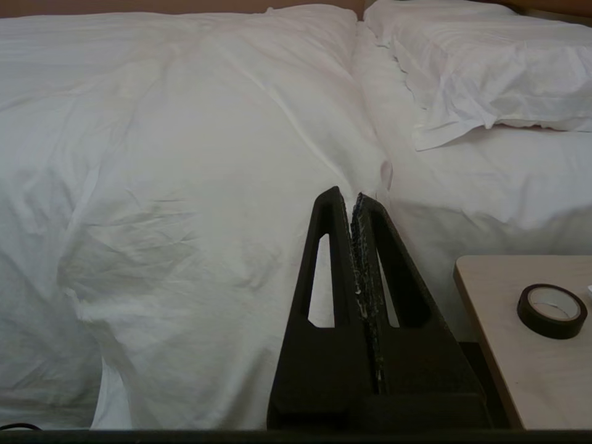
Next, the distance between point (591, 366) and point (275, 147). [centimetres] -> 35.5cm.
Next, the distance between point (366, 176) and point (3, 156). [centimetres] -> 47.1cm.
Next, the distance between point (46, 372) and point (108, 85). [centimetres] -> 47.0cm.
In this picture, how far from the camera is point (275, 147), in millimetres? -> 436mm.
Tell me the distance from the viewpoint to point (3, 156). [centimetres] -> 53.6cm.
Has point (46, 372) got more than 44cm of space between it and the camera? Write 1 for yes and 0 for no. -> 1
